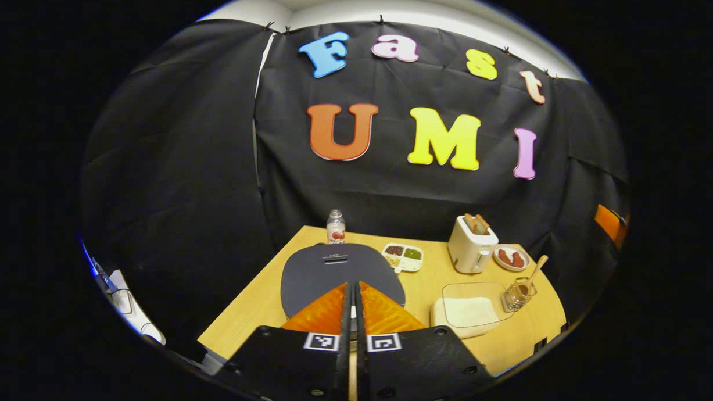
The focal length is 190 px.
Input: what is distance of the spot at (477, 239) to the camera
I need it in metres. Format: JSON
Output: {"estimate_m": 0.491}
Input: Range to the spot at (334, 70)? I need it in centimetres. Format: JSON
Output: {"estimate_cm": 68.1}
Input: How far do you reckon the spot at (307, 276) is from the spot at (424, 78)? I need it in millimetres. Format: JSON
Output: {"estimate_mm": 956}
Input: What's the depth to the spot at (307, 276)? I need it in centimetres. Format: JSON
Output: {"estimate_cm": 29.2}
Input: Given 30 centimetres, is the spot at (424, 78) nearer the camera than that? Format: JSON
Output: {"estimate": false}
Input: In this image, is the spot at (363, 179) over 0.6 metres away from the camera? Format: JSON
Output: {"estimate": true}
